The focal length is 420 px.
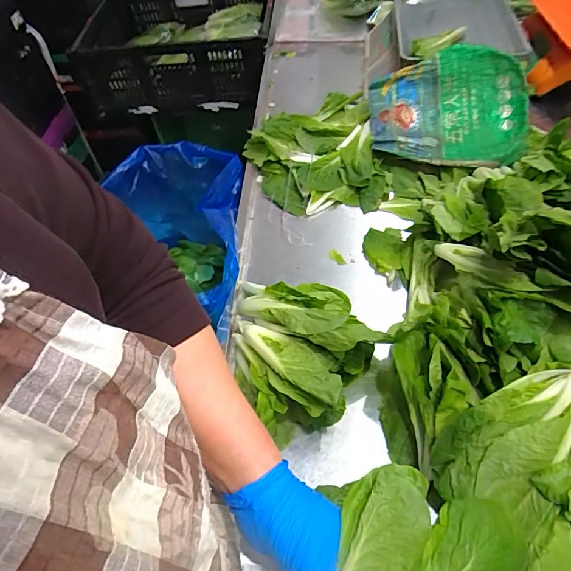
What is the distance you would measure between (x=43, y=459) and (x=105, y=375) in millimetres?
37

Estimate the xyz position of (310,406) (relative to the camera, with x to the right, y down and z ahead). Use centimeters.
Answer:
(2.8, 13.6, 47.0)

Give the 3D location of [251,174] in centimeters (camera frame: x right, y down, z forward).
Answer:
(-6.7, -21.9, 81.9)

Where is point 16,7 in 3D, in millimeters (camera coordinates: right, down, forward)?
(-879, -909, 1360)

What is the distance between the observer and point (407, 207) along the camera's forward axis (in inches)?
28.74

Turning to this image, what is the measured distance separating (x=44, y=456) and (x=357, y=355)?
45.6 cm

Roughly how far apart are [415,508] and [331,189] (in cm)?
55.5

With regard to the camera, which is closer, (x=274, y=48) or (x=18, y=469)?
(x=18, y=469)

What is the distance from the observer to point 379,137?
0.804 metres

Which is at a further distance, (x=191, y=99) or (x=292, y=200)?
(x=191, y=99)

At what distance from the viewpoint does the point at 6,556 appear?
0.137 m

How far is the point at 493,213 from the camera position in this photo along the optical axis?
564 millimetres

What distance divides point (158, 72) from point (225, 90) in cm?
22.4

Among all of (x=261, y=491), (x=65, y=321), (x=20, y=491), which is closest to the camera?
(x=20, y=491)

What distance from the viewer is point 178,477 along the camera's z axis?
8.52 inches

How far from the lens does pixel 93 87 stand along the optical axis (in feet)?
4.834

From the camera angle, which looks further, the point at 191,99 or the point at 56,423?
the point at 191,99

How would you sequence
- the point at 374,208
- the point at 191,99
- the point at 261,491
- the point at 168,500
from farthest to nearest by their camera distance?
the point at 191,99
the point at 374,208
the point at 261,491
the point at 168,500

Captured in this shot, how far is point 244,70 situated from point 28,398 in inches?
49.20

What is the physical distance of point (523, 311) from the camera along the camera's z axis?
0.454 metres

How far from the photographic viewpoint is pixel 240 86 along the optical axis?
1247mm

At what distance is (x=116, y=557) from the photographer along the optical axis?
16.3 cm

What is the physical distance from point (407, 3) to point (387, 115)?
395 millimetres
